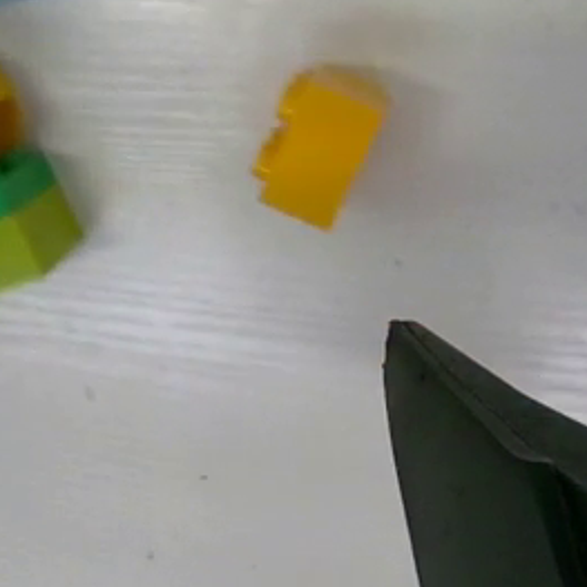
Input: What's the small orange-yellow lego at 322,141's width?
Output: 2.3 centimeters
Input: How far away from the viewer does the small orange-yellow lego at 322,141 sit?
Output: 20.5 centimeters
